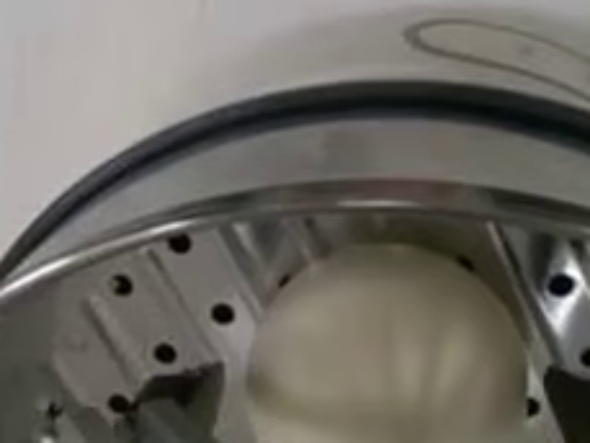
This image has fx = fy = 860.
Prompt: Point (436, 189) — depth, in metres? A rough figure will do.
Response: About 0.18 m

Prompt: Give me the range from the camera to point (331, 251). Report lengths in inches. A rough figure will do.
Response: About 10 in

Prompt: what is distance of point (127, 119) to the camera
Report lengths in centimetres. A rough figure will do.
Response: About 39 cm

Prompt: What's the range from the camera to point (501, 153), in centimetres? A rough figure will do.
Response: About 20 cm

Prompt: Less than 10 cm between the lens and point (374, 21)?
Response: No

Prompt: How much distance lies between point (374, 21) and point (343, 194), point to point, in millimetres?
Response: About 190 mm

